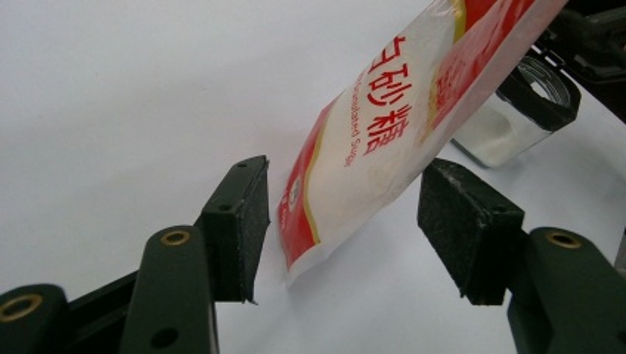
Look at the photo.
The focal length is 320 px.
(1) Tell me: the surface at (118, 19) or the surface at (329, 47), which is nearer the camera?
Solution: The surface at (118, 19).
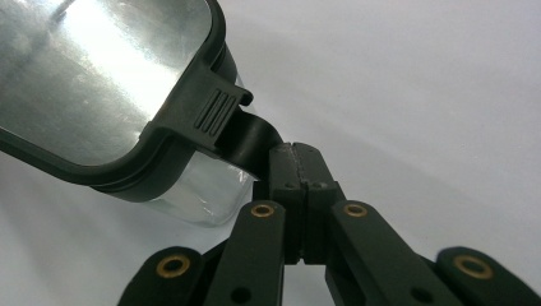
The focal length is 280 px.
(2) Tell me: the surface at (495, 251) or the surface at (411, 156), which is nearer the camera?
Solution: The surface at (495, 251).
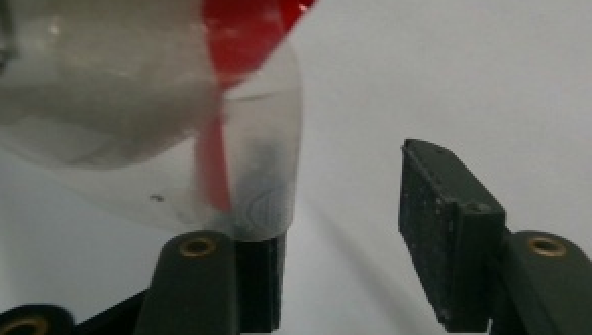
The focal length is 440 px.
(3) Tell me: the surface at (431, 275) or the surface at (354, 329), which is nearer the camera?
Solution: The surface at (431, 275).
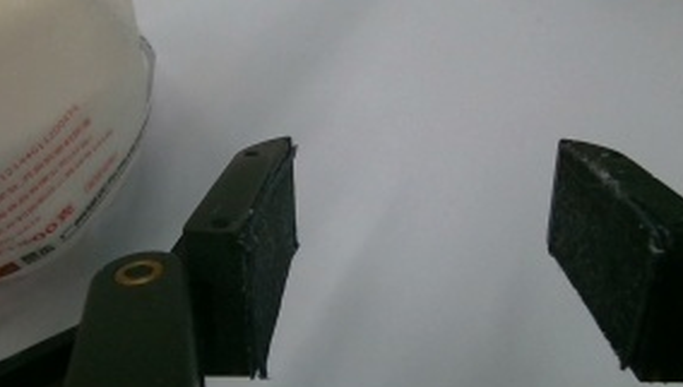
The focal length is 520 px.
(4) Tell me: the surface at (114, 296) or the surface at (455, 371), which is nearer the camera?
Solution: The surface at (114, 296).
